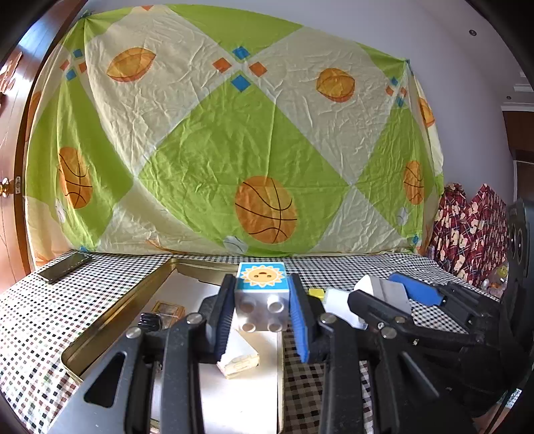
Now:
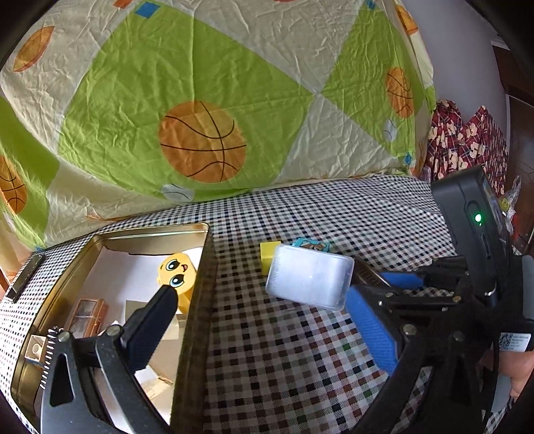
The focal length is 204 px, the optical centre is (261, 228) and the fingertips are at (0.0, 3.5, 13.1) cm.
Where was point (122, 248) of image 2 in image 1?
[192, 275]
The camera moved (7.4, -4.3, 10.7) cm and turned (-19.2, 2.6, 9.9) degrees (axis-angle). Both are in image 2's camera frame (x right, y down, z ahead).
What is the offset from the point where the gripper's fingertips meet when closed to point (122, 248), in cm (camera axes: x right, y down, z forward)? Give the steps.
In image 1: (192, 275)
Lens distortion: too large to triangulate
Depth by eye ≈ 25.4 cm
Right of the camera ≈ -20.7 cm
Down from the camera ≈ 3.1 cm
From the fingertips = (right, down, depth) - fingertips = (-20.7, 3.1, 25.4) - (0.0, 3.5, 13.1) = (-20.7, -0.4, 12.3) cm
Between the fingers? no
